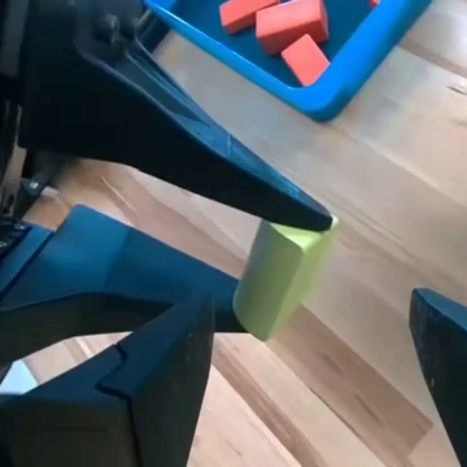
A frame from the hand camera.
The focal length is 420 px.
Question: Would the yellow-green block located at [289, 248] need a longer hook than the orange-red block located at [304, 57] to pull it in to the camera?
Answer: no

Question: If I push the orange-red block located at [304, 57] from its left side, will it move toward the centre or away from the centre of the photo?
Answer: away from the centre

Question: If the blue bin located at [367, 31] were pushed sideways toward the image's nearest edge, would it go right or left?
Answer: right

